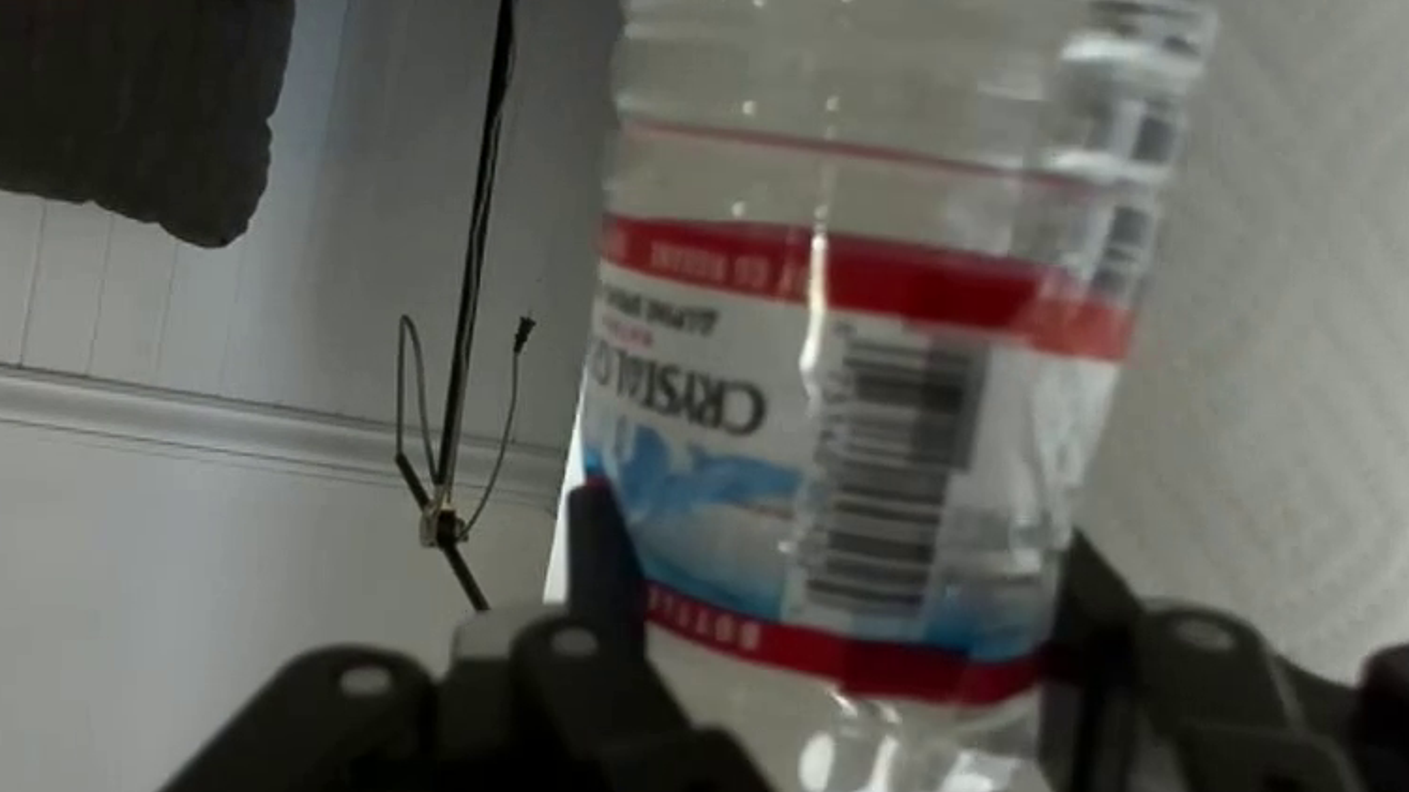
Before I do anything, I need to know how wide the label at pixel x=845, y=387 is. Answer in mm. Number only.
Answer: 49
